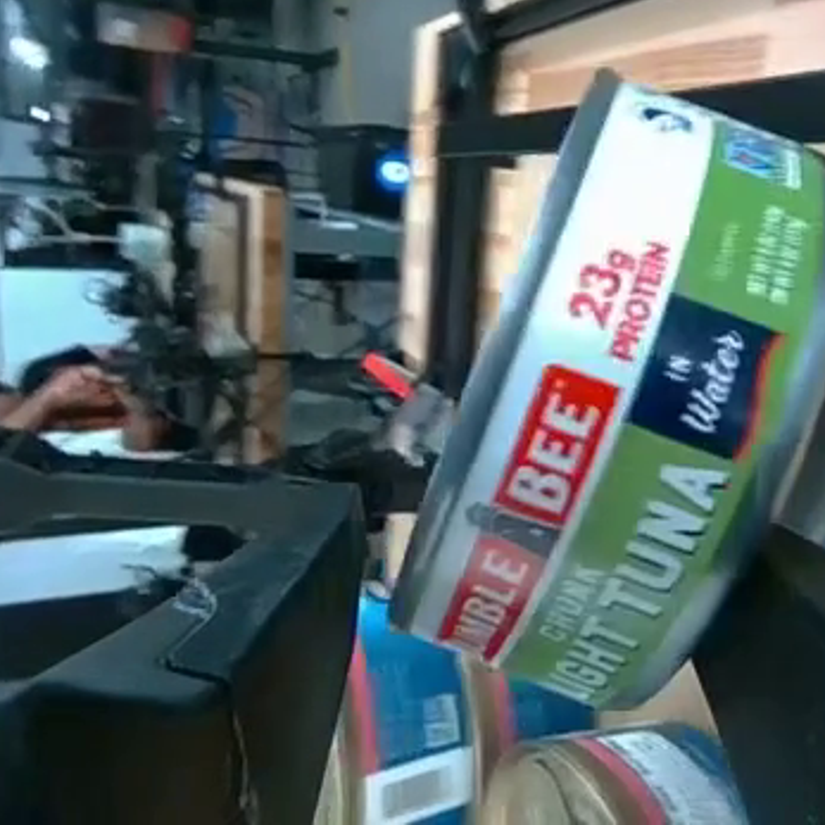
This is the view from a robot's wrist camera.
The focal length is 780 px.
What's the tool-frame vertical offset between the gripper's line and the tuna tin at pixel (643, 776)? Give it in millimetres. A rough figure will do. Answer in a sentence.
Answer: In the wrist camera image, the vertical offset of the tuna tin at pixel (643, 776) from the gripper's pointing line is 91 millimeters down.
What's the tool-frame vertical offset between the gripper's line and the ringed tin at pixel (612, 479)? Give it in millimetres. A rough figure will do. Answer in a sentence.
Answer: In the wrist camera image, the vertical offset of the ringed tin at pixel (612, 479) from the gripper's pointing line is 21 millimeters up.
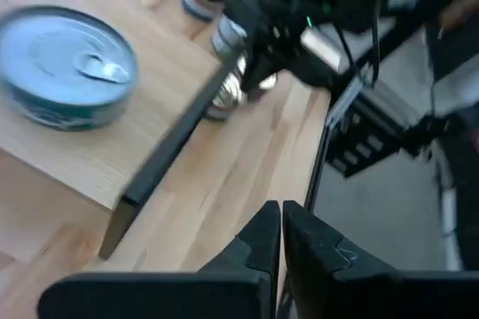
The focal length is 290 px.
What's the tool-frame vertical offset between the gripper's line and the blue-grey tin at pixel (64, 58)? Give it in millimetres. A rough figure will do. Answer in a sentence.
Answer: In the wrist camera image, the vertical offset of the blue-grey tin at pixel (64, 58) from the gripper's pointing line is 55 millimeters up.
